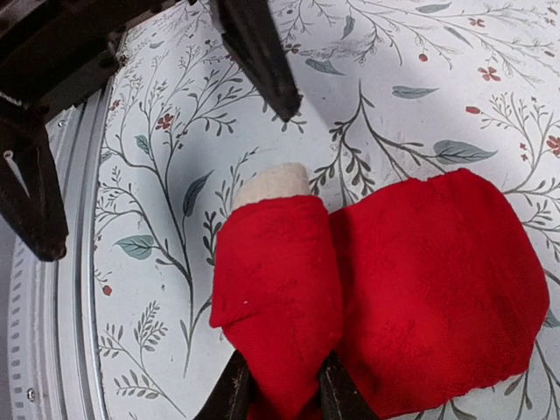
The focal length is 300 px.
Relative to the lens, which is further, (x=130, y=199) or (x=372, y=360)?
(x=130, y=199)

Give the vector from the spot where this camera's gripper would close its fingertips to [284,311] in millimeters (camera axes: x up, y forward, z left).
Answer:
(24, -14, 0)

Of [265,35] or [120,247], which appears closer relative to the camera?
[265,35]

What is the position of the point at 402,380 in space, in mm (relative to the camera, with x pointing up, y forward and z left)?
(-56, 80, -39)

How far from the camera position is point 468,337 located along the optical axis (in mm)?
78

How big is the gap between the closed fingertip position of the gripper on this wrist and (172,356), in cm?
6.0

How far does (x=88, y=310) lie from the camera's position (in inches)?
5.77

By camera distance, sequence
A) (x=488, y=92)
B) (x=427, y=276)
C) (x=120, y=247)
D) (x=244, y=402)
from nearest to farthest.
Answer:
(x=244, y=402) → (x=427, y=276) → (x=488, y=92) → (x=120, y=247)

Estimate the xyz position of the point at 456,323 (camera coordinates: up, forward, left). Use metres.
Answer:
(-0.038, 0.081, -0.057)

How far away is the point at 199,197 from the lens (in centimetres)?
15.5

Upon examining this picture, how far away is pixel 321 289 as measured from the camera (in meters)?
0.084

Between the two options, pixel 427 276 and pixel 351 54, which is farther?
pixel 351 54

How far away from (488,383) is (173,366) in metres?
0.129

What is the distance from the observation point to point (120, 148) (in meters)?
0.203

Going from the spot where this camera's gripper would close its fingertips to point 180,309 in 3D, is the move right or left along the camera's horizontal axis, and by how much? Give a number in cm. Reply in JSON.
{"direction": "left", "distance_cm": 4.9}

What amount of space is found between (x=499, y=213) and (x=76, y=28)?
0.183 metres

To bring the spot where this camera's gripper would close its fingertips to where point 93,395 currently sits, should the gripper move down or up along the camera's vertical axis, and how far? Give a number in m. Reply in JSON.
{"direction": "down", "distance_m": 0.053}

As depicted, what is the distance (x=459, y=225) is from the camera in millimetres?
93

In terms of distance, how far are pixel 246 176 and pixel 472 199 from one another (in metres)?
0.106

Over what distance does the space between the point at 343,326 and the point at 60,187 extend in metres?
0.253

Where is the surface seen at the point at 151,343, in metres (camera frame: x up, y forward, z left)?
(-0.066, 0.126, 0.063)

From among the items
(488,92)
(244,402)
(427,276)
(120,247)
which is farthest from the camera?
(120,247)

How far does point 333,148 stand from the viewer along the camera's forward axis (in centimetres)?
14.2

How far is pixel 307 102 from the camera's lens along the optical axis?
0.161 m

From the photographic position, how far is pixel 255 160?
0.505 ft

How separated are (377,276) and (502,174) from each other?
0.257ft

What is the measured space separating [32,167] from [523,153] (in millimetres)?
223
